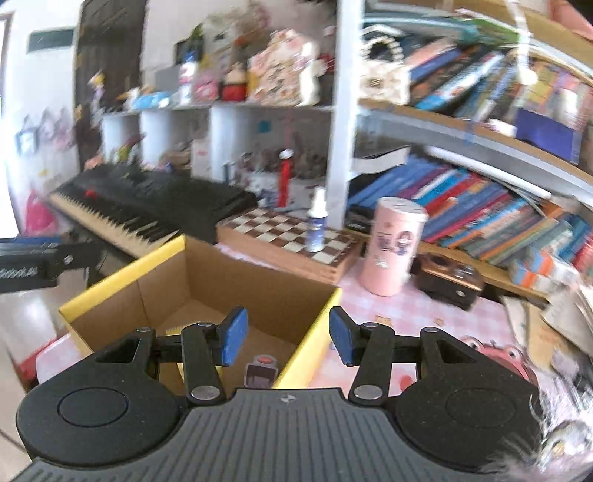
Input: Measured from the camera, is the surface at (199, 234) farther than the surface at (334, 402)?
A) No
B) Yes
Output: B) Yes
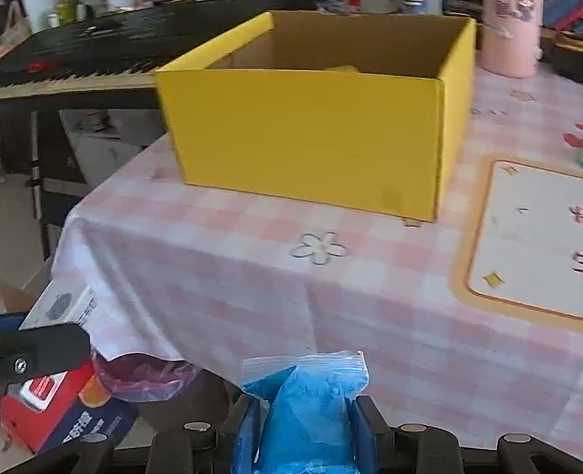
Input: Measured from the camera, is the surface at (161, 57) farther than the surface at (416, 286)?
A) No
B) Yes
Output: B) Yes
